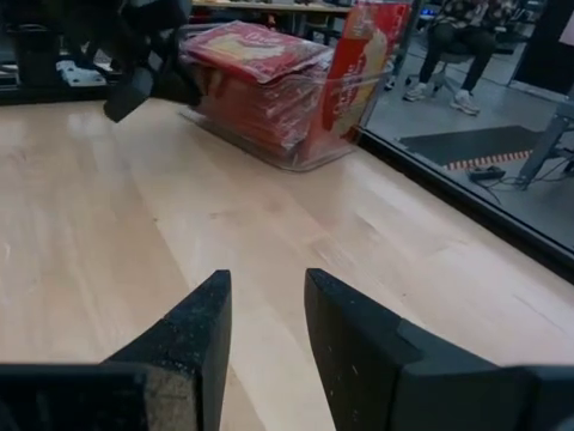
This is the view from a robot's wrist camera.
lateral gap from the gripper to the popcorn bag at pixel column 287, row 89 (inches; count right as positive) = +2
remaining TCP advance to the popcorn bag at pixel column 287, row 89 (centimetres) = 31
